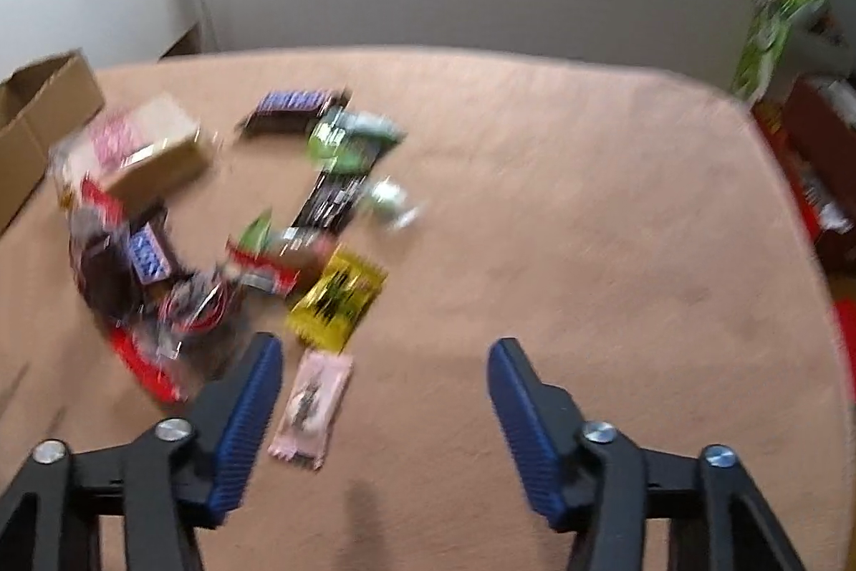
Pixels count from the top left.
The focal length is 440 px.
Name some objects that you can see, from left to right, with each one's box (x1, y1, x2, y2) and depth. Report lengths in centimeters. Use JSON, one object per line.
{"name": "packaged bread", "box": [50, 95, 218, 216], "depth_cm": 25.4}
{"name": "red clear plastic package", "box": [68, 178, 143, 325], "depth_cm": 18.7}
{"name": "red clear plastic package", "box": [138, 269, 251, 395], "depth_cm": 17.2}
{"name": "green snack packet", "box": [237, 209, 271, 256], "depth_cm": 22.5}
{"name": "black candy wrapper", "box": [239, 90, 350, 137], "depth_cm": 28.0}
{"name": "pink candy wrapper", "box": [269, 350, 353, 470], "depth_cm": 16.4}
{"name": "yellow candy wrapper", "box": [287, 249, 387, 353], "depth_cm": 19.2}
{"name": "black candy wrapper", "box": [292, 173, 366, 234], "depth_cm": 23.8}
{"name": "green snack packet", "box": [308, 108, 405, 174], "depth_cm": 24.9}
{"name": "white wrapped candy", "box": [361, 177, 423, 229], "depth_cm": 23.3}

